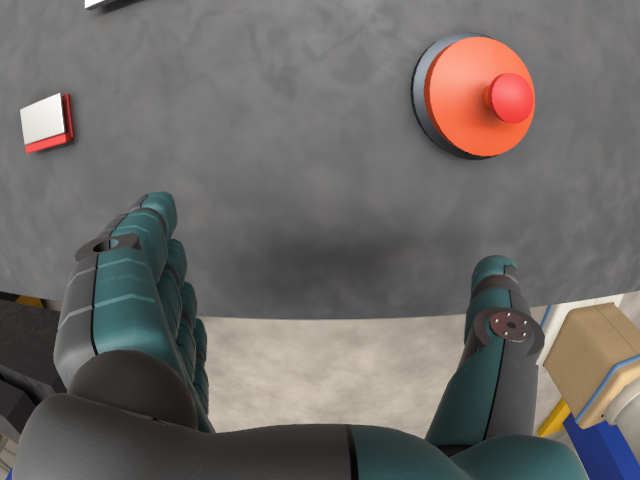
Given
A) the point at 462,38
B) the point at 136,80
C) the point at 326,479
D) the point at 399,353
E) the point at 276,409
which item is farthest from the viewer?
the point at 276,409

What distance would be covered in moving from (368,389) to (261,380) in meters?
0.61

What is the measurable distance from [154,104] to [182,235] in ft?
0.44

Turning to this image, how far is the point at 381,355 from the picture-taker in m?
1.53

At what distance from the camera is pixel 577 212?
27.9 centimetres

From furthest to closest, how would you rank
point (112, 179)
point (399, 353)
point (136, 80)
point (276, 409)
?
point (276, 409) → point (399, 353) → point (112, 179) → point (136, 80)

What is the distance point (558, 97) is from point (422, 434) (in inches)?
91.82

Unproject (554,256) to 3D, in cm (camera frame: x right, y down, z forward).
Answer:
(27.9, 2.0, 30.4)

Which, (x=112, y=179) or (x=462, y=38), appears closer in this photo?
(x=462, y=38)

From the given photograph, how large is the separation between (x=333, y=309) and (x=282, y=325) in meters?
1.18

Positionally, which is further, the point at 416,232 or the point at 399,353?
the point at 399,353

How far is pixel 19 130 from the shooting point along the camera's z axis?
0.25 metres

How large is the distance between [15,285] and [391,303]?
59.6cm

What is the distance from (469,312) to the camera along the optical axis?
13.2 cm

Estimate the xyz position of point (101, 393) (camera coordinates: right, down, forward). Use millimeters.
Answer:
(-35, 25, 38)

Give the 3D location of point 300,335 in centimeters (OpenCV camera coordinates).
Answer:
(-9.4, 46.1, 147.7)

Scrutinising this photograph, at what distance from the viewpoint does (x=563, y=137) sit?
24.5 cm

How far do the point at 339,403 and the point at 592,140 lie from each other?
6.039 feet

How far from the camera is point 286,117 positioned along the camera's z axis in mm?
254

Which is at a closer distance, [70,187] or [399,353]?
[70,187]

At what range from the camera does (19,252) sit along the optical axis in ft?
1.07

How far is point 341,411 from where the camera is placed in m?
1.75

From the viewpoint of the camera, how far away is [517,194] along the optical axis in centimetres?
27.5
